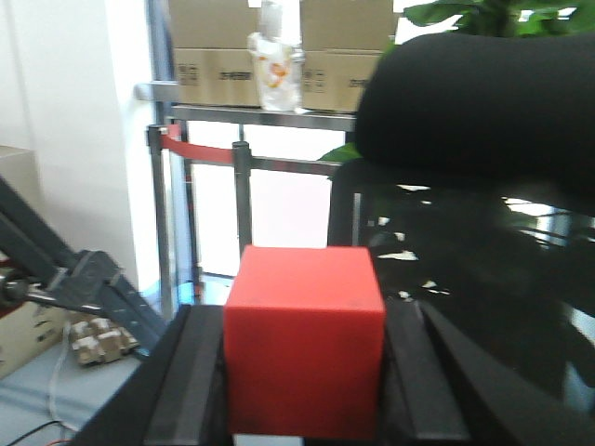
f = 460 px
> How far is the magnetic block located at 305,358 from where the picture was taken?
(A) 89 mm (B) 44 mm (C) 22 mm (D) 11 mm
A
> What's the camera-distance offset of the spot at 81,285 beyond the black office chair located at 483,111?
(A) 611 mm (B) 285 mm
B
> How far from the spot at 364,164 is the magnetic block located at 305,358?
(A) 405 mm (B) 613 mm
B
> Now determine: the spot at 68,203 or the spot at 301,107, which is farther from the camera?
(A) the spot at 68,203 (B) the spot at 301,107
A
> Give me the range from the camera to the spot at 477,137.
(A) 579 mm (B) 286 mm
A
